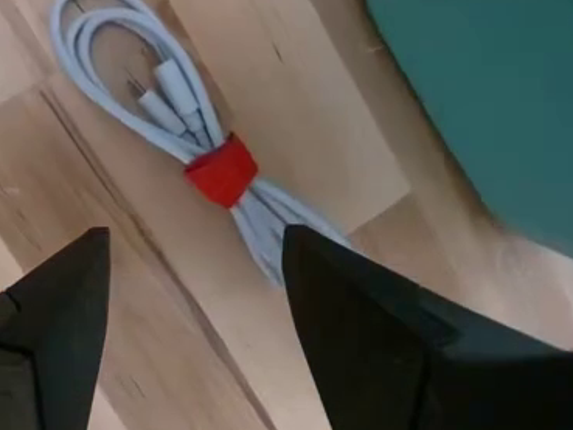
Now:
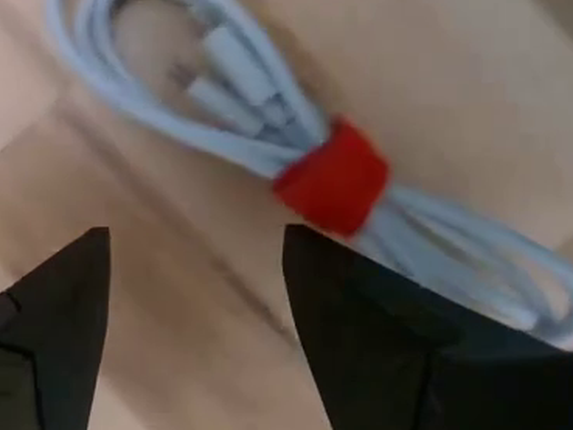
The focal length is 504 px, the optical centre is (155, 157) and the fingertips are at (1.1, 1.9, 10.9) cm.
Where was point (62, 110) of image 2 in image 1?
[42, 90]
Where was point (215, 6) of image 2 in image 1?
[166, 47]
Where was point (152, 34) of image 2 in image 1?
[119, 55]
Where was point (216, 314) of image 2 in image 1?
[127, 250]
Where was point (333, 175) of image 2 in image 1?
[224, 168]
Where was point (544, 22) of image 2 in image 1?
[356, 96]
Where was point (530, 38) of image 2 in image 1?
[348, 104]
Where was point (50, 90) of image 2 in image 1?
[36, 74]
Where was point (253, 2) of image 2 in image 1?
[190, 47]
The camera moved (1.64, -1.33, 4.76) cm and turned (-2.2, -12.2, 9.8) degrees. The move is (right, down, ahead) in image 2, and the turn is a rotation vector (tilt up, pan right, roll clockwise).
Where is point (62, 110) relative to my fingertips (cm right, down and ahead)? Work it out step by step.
Same point in image 1: (42, 90)
Lens distortion: small
Corrected for the turn = (42, 90) rotated by (2.2, 12.2, -9.8) degrees = (139, 83)
Parallax in x = 139 - 62 = 77 px
Pixels from centre = 139 - 155 = -16 px
Depth = (focal length · move right - pixels from centre · move ahead) / parallax = (504 · 1.64 - (-16) · 4.76) / 77 = (826.56 - (-76.16)) / 77 = 902.72 / 77 = 11.7 cm
Right of the camera = (x - centre x) · depth / focal length = (62 - 155) · 11.7 / 504 = -2.2 cm
Down from the camera = (y - centre y) · depth / focal length = (110 - 157) · 11.7 / 504 = -1.1 cm
From the fingertips = (right, down, depth) - fingertips = (-2.2, -1.1, 11.7) - (1.1, 1.9, 10.9) = (-3.3, -3.0, 0.8) cm
Between the fingers? no
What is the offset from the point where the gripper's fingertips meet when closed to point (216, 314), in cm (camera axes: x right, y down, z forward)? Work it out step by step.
Same point in image 1: (127, 250)
Lens distortion: small
Corrected for the turn = (127, 250) rotated by (2.2, 12.2, -9.8) degrees = (249, 225)
Parallax in y = 225 - 314 = -89 px
Pixels from centre = 225 - 157 = 68 px
Depth = (focal length · move down - pixels from centre · move ahead) / parallax = (504 · (-1.33) - 68 · 4.76) / (-89) = (-670.32 - 323.68) / (-89) = -994 / (-89) = 11.2 cm
Right of the camera = (x - centre x) · depth / focal length = (216 - 155) · 11.2 / 504 = 1.4 cm
Down from the camera = (y - centre y) · depth / focal length = (314 - 157) · 11.2 / 504 = 3.5 cm
From the fingertips = (right, down, depth) - fingertips = (1.4, 3.5, 11.2) - (1.1, 1.9, 10.9) = (0.3, 1.6, 0.3) cm
Between the fingers? maybe
